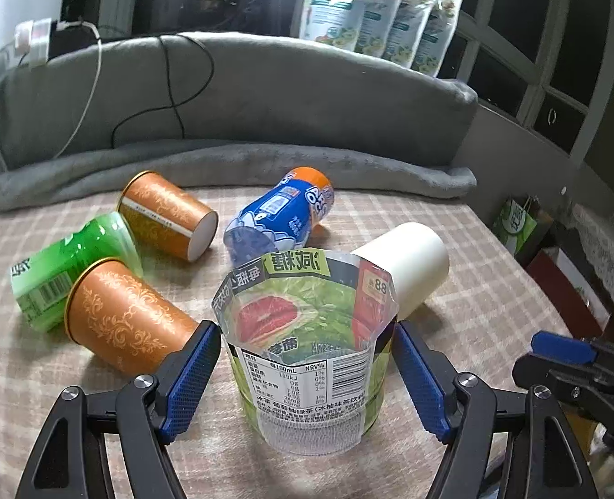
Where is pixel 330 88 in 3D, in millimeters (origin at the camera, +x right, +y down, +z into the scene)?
(32, -223, 341)

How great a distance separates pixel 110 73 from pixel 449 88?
51.5 cm

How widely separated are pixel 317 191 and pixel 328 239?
62mm

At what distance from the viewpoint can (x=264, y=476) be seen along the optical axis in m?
0.131

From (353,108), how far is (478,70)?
4.477ft

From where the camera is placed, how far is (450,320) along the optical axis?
25.3 centimetres

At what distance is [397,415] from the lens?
0.175 metres

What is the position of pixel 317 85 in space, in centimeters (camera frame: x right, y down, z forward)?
(1.5, -22.3, 33.5)

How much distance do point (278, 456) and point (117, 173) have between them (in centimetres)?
35.7

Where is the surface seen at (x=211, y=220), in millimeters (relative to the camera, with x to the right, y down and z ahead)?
(-88, -26, 246)

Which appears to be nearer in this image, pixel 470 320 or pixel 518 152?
pixel 470 320

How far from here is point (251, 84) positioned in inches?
12.26

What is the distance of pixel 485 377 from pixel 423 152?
1.287ft

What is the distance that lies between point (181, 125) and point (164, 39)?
0.124 meters

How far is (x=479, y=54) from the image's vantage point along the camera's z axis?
1.010m

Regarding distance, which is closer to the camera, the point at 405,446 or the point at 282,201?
the point at 405,446

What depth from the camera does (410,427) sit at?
0.168 metres

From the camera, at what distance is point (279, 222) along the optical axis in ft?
0.729

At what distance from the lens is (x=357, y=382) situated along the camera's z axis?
90 mm

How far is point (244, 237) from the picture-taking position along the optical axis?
22.2cm

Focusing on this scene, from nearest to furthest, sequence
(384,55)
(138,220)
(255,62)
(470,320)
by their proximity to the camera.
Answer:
(138,220)
(470,320)
(255,62)
(384,55)

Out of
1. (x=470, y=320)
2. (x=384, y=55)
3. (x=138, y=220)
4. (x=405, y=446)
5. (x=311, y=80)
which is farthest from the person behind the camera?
(x=384, y=55)

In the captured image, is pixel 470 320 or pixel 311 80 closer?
pixel 470 320
